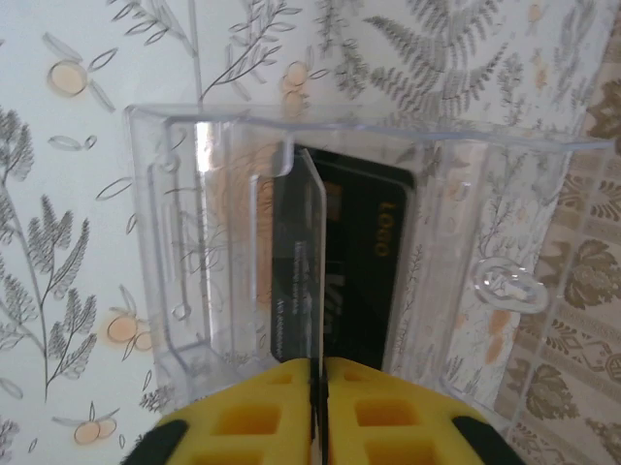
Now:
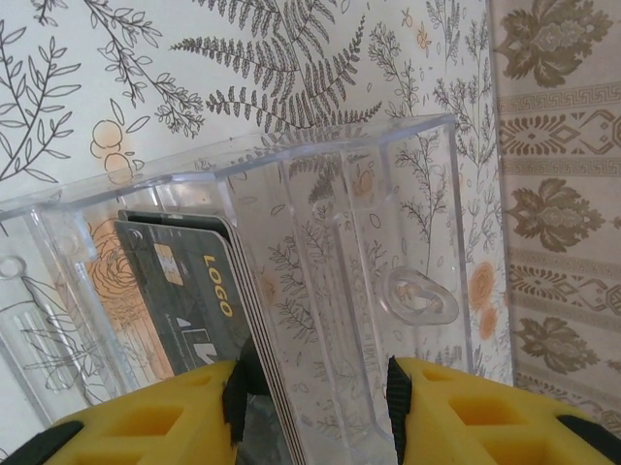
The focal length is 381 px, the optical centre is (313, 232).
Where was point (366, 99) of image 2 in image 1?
[481, 116]
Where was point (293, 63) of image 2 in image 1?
[442, 65]
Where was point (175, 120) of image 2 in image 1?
[345, 80]
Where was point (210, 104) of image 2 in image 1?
[373, 76]
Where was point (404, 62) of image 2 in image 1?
[519, 94]
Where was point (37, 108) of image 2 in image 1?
[260, 35]
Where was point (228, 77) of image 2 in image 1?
[393, 58]
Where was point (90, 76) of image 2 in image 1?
[303, 22]
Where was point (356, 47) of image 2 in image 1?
[491, 68]
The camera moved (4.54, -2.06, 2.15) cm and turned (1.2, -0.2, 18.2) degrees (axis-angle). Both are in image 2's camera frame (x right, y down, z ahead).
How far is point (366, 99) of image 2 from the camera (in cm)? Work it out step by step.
In image 1: (481, 116)
Lens distortion: small
With the camera's turn undone = (481, 116) rotated by (-1.2, 0.2, -18.2) degrees = (438, 78)
Parallax in x = 438 - 366 = 72 px
Pixels from centre = 438 - 313 = 125 px
Depth = (focal length · move right - pixels from centre · move ahead) / parallax = (381 · 4.54 - 125 · 2.15) / 72 = (1729.74 - 268.75) / 72 = 1460.99 / 72 = 20.3 cm
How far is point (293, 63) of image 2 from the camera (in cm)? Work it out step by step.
In image 1: (442, 65)
Lens distortion: small
With the camera's turn undone = (442, 65) rotated by (-1.2, 0.2, -18.2) degrees = (385, 42)
Parallax in x = 385 - 293 = 92 px
Pixels from centre = 385 - 313 = 72 px
Depth = (focal length · move right - pixels from centre · move ahead) / parallax = (381 · 4.54 - 72 · 2.15) / 92 = (1729.74 - 154.8) / 92 = 1574.94 / 92 = 17.1 cm
